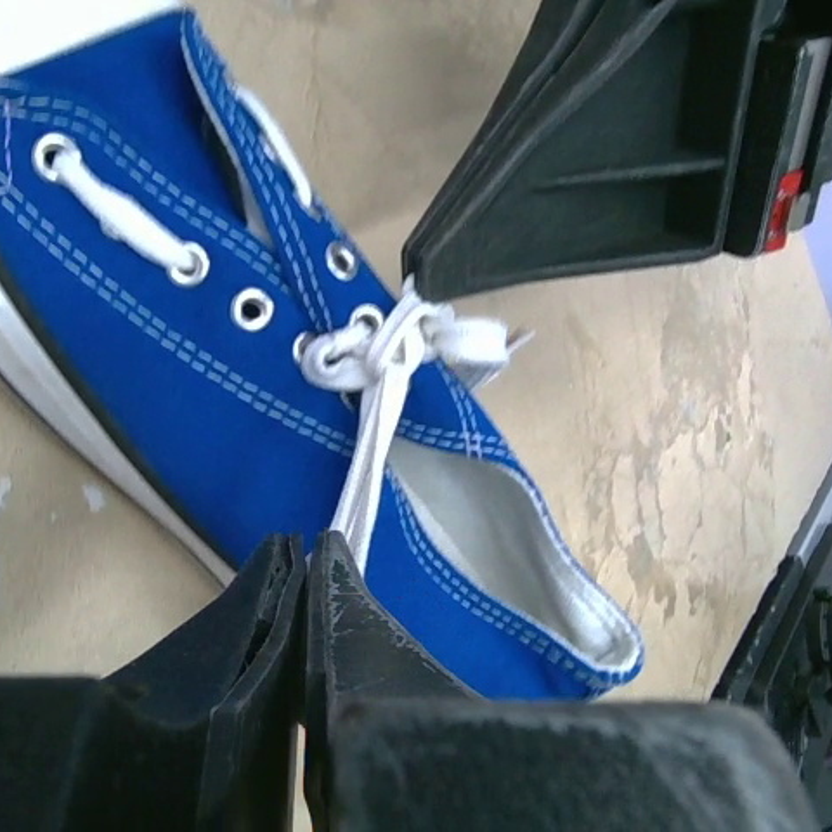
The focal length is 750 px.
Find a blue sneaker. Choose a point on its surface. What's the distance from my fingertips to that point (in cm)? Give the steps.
Where the fingertips would meet: at (308, 549), depth ≈ 14.8 cm
Blue sneaker: at (129, 252), depth ≈ 16.1 cm
Ahead = object depth - fingertip depth = 16.1 - 14.8 = 1.3 cm
Right of the fingertips ≈ -4.0 cm
Down from the fingertips ≈ -6.2 cm
Total distance = sqrt(ahead^2 + right^2 + down^2) = sqrt(1.3^2 + (-4.0)^2 + (-6.2)^2) = 7.5 cm
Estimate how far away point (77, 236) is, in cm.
15.5
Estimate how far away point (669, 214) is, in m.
0.194
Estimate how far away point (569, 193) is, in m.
0.183
